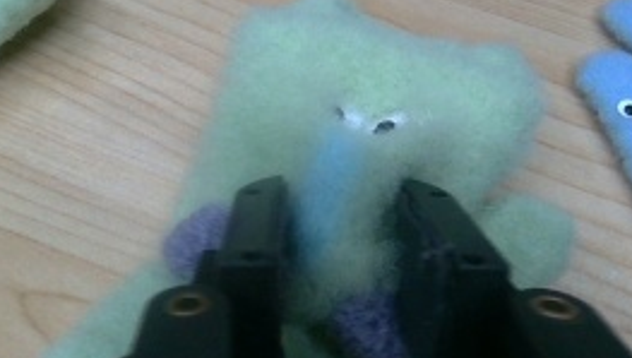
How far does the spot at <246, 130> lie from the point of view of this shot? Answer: 10 cm
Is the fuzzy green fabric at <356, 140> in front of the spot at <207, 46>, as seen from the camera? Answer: Yes
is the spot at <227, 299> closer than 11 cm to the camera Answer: Yes
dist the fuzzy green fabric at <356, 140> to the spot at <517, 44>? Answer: 9 cm
